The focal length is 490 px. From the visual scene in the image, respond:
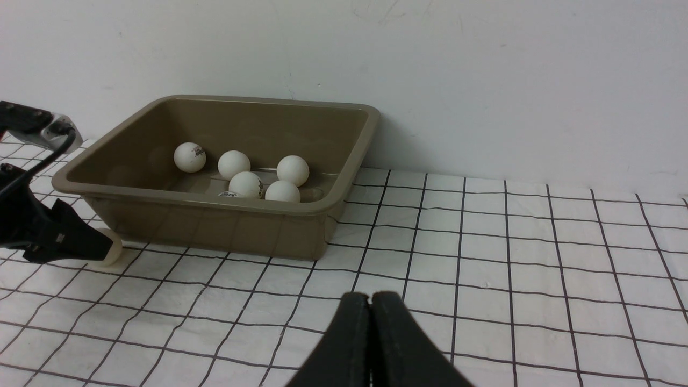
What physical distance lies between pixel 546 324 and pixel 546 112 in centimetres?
24.8

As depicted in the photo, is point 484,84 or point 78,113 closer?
point 484,84

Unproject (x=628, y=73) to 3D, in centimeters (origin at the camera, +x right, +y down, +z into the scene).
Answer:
(28.1, -13.2, 50.3)

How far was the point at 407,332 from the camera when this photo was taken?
93 mm

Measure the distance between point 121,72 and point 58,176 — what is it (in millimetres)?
236

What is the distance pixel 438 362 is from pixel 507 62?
0.502m

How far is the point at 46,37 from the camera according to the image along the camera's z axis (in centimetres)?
66.6

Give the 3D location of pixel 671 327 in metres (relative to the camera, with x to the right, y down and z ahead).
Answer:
(0.267, 0.105, 0.412)

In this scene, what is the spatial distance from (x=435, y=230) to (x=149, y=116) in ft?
1.231

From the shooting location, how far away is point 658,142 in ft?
1.757

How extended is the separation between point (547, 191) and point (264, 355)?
382 millimetres

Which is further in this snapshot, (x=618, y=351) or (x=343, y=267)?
(x=343, y=267)

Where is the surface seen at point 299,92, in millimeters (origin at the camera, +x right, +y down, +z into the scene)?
(-69, -139, 616)

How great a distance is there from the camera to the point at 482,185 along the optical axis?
606 mm

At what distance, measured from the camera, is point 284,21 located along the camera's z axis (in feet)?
1.855

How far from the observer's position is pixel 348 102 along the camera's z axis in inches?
23.87

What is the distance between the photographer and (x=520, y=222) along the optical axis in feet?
1.768

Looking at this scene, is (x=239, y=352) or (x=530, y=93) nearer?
(x=239, y=352)

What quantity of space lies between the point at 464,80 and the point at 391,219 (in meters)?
0.178

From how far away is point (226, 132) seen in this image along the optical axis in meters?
0.641

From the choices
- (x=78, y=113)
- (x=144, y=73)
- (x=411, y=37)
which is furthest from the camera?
(x=78, y=113)

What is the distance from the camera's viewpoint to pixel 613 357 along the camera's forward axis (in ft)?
1.280

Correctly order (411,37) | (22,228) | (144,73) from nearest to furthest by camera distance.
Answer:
1. (22,228)
2. (411,37)
3. (144,73)
